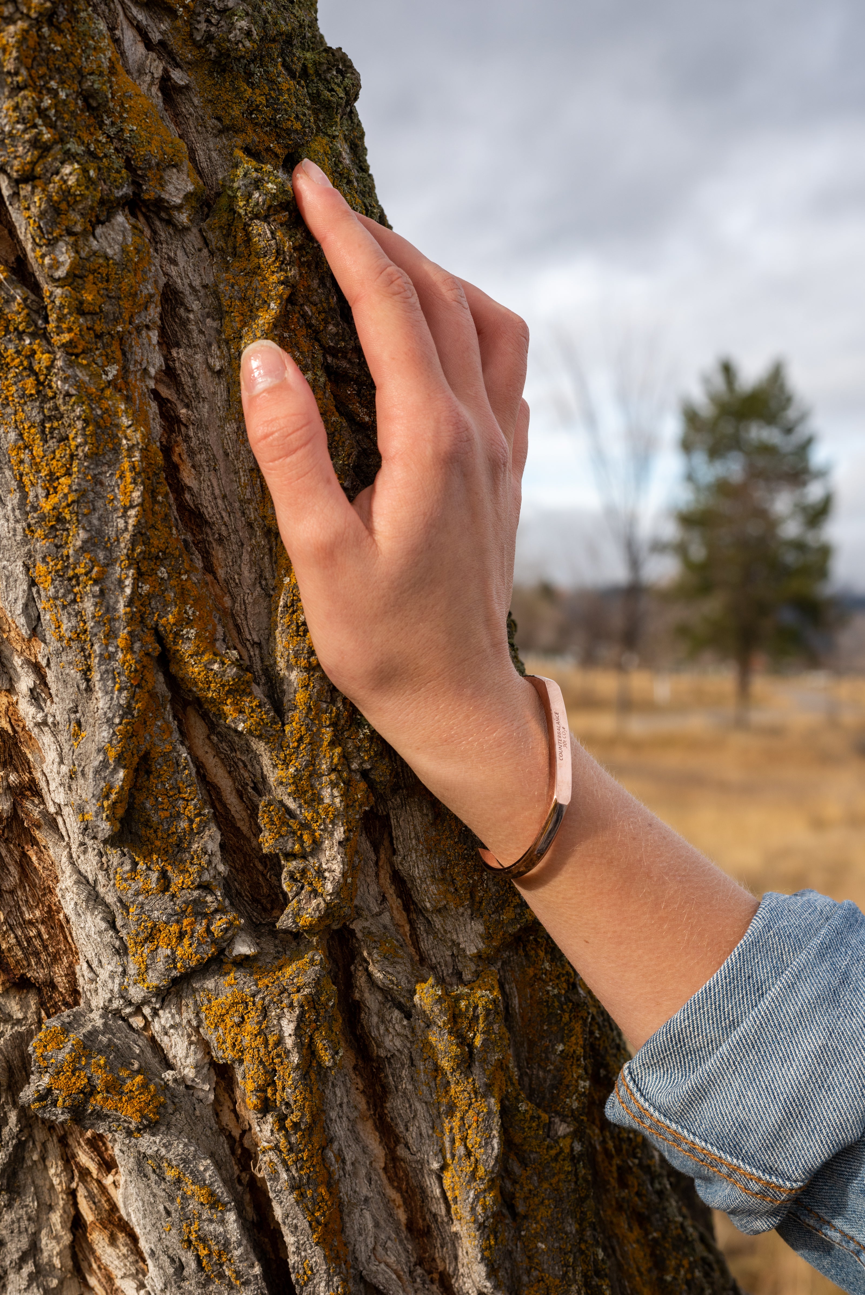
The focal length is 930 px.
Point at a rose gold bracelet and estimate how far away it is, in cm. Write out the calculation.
Position in the image: (556, 781)
Opposite edges: (525, 874), (561, 690)
Apparent span = sqrt((561 - 525)^2 + (874 - 690)^2) = 187 px
Physical span ≈ 5.6 cm
Distance = focal length * physical span / apparent span = 930 * 5.6 / 187 = 27.9 cm
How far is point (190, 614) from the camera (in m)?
0.277
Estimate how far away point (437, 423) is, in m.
0.260
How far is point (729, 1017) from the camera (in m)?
0.270
